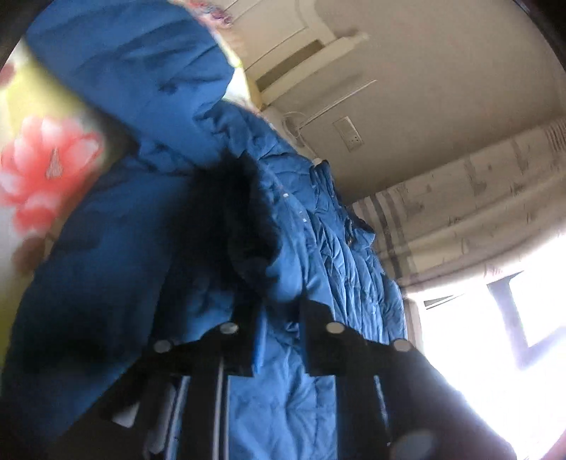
Along the camera's viewing axis, point <159, 255> is 3.7 inches out.
Between point <277, 280> and point <417, 168>, the distance is 49.4 inches.
The distance of point <114, 221> from point <208, 144> is about 2.8 inches.
The depth at point <455, 161> is 29.9 inches.
In the real scene, point <159, 255> and point <455, 161> are separated by 46.3 inches, point to point.
From the lens, point <208, 85> is about 4.4 inches away.
Of point <277, 280> and point <417, 168>, the one sitting further away is point <417, 168>.
Between point <114, 221> and point <208, 144>, the more distant from the lens is point <208, 144>.
